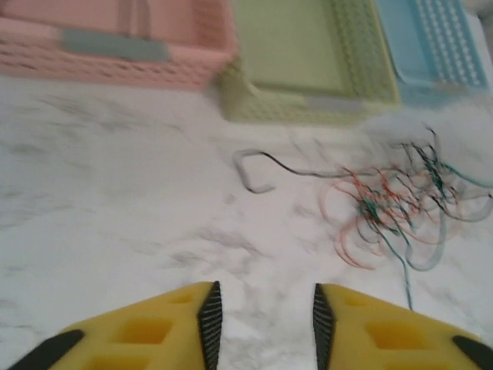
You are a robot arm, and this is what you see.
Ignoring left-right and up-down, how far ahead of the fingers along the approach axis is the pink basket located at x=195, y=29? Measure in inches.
Around 14.3 inches.
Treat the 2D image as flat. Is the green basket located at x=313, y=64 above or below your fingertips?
Above.
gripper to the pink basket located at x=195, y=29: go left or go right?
Left.
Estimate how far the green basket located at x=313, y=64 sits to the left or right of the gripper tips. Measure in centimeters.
5.9 centimeters to the right.
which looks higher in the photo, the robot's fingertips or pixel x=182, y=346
The robot's fingertips.
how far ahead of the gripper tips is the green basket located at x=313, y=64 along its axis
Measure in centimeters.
Around 42.7 centimeters.
